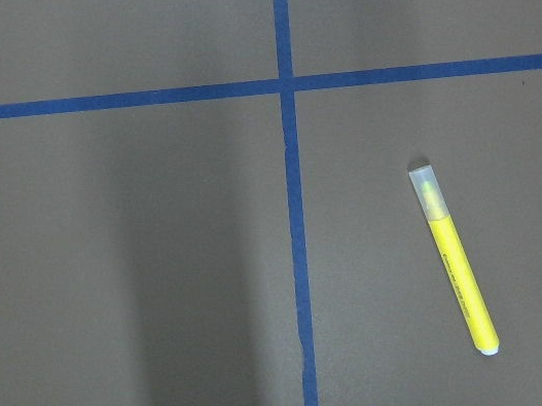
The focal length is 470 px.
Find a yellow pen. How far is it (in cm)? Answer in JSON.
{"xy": [423, 177], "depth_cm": 32.2}
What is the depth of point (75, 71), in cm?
34.4
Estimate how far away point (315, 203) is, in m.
0.336
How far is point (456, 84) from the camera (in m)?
0.325
